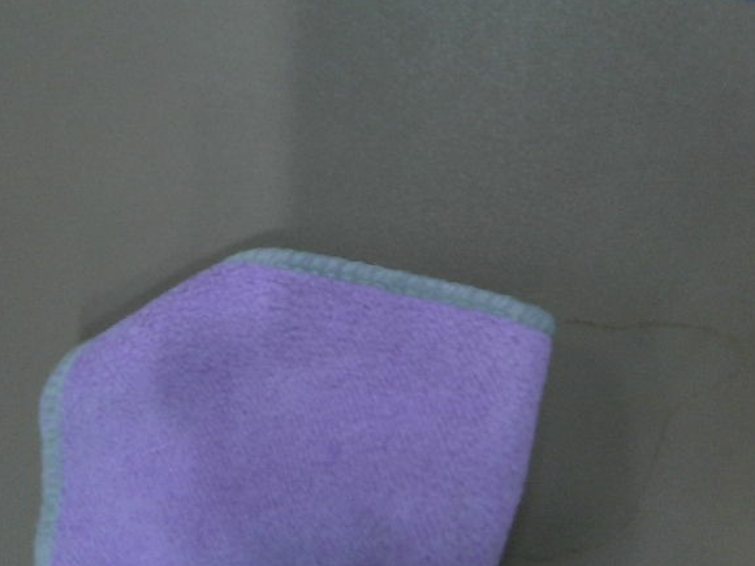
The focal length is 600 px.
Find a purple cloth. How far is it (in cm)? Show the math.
Location: (279, 433)
Edges: (42, 425), (534, 425)
Span in the image = 534 - 42 = 492 px
Physical span: about 13.9 cm
Distance from the camera = focal length * physical span / span in the image = 600 * 13.9 / 492 = 17.0 cm
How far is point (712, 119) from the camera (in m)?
0.156
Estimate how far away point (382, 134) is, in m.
0.163
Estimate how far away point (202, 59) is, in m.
0.164
